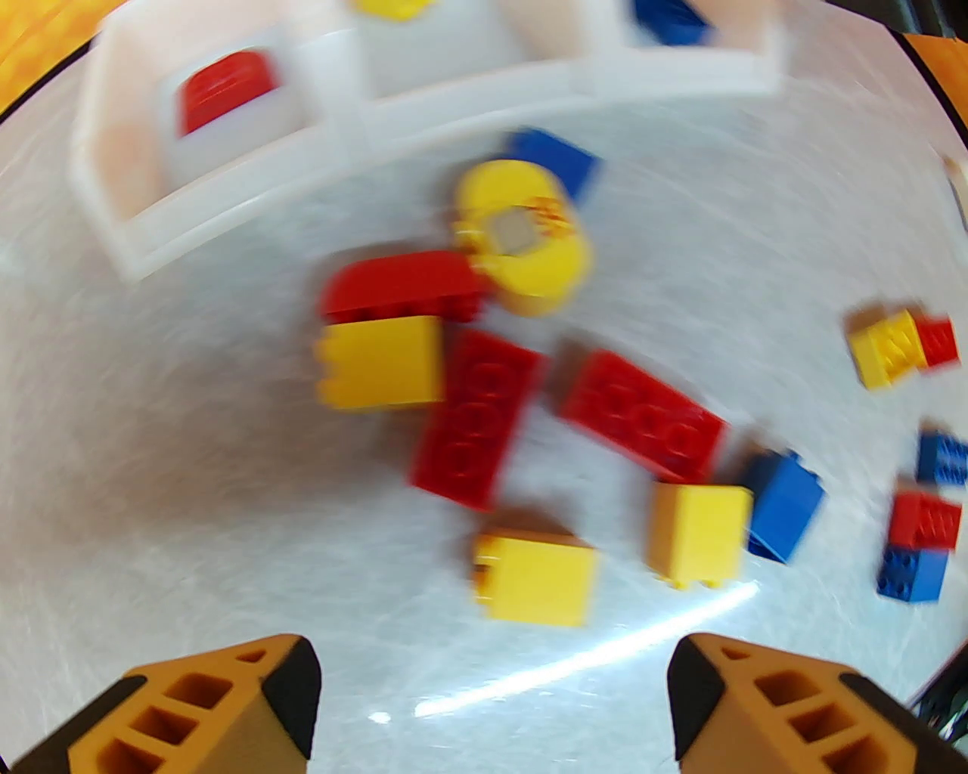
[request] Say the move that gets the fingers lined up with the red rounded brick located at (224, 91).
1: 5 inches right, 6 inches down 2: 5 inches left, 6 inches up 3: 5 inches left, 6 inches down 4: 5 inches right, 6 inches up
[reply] 2
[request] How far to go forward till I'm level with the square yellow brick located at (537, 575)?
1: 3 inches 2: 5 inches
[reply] 1
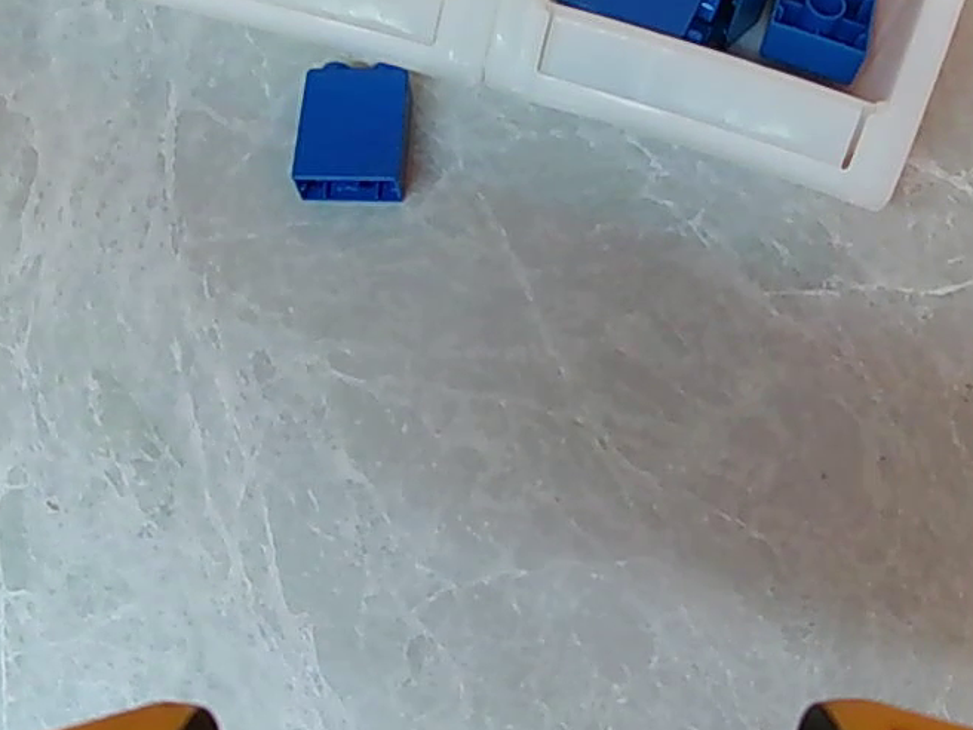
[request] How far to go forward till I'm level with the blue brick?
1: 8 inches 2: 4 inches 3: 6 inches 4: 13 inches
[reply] 1
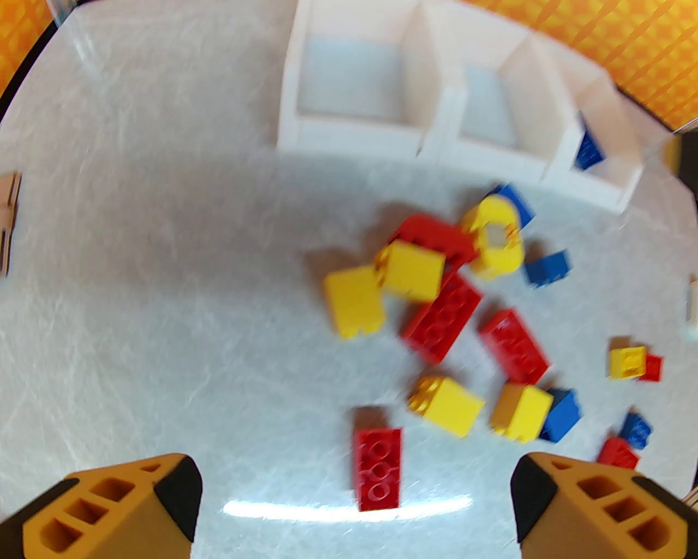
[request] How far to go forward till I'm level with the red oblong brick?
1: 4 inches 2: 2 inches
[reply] 1
